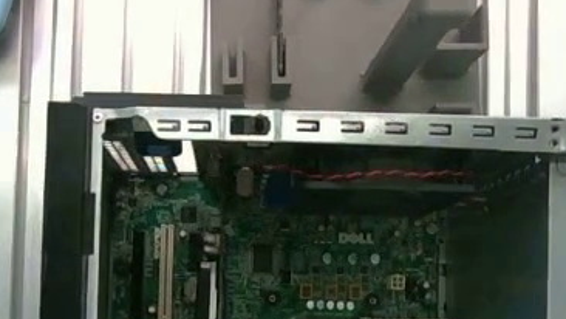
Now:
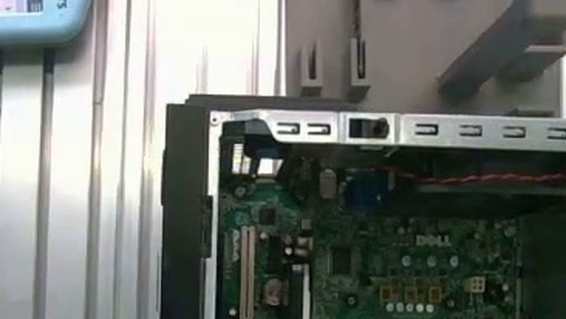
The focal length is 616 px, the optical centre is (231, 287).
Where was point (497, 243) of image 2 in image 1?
[419, 241]
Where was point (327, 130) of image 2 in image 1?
[207, 127]
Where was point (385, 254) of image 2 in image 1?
[307, 252]
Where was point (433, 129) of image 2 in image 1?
[315, 125]
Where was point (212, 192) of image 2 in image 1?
[95, 190]
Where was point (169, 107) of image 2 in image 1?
[52, 105]
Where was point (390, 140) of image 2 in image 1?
[271, 136]
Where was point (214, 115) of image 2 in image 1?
[97, 112]
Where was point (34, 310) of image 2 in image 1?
out of view
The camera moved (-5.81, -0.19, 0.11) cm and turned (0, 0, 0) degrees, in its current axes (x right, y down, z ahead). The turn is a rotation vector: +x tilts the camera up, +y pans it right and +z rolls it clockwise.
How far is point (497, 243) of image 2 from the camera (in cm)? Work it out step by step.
In image 1: (419, 241)
Lens distortion: small
With the camera's turn undone = (419, 241) rotated by (0, 0, 0) degrees = (419, 241)
Disparity in x = 419 − 497 = -78 px
Pixels from centre = 419 − 231 = 188 px
Depth = (focal length × move right − pixels from centre × move ahead) ÷ disparity = (616 × (-5.81) − 188 × 0.11) ÷ (-78) = (-3578.96 − 20.68) ÷ (-78) = -3599.64 ÷ (-78) = 46.1 cm
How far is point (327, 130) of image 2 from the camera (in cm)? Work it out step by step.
In image 1: (207, 127)
Lens distortion: small
With the camera's turn undone = (207, 127) rotated by (0, 0, 0) degrees = (207, 127)
Disparity in x = 207 − 327 = -120 px
Pixels from centre = 207 − 231 = -24 px
Depth = (focal length × move right − pixels from centre × move ahead) ÷ disparity = (616 × (-5.81) − (-24) × 0.11) ÷ (-120) = (-3578.96 − (-2.64)) ÷ (-120) = -3576.32 ÷ (-120) = 29.8 cm
